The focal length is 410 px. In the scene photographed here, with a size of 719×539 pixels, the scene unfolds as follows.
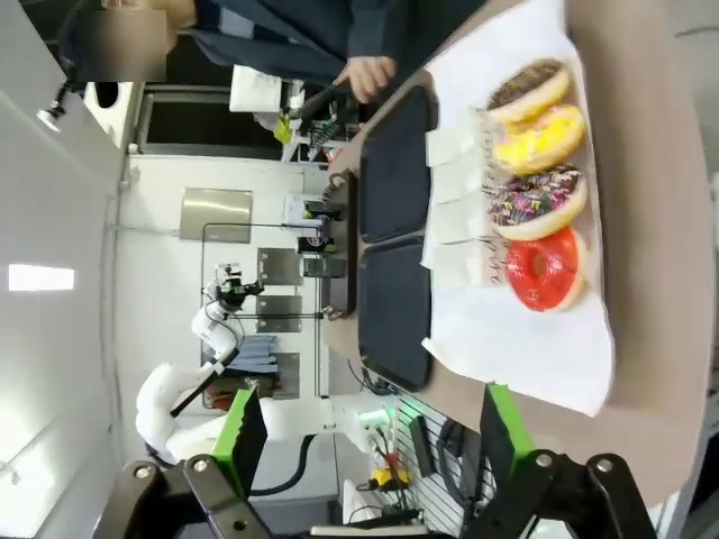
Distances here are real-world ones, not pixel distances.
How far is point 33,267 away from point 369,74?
2.767 m

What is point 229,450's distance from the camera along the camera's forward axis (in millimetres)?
102

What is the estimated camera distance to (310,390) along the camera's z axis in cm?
435.2

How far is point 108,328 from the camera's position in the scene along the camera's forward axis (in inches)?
136.66

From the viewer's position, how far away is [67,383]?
257.9 centimetres

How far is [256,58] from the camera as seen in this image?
734 millimetres

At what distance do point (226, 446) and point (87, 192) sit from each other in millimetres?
3838

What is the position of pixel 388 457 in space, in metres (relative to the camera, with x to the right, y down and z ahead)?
(0.077, 0.496, 1.046)

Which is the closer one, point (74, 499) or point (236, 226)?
point (74, 499)

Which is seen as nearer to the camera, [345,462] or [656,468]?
[656,468]

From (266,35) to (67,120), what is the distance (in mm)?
2893

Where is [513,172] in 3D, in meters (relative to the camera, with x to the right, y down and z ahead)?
(0.141, -0.097, 0.348)

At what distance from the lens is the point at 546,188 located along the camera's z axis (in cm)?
31.4

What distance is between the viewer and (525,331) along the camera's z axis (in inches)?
15.76

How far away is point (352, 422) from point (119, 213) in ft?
12.438

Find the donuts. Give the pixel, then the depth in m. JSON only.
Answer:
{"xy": [539, 139], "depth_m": 0.318}

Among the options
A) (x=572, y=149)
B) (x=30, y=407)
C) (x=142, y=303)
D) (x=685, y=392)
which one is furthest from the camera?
(x=142, y=303)

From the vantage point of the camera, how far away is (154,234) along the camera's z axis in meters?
3.867
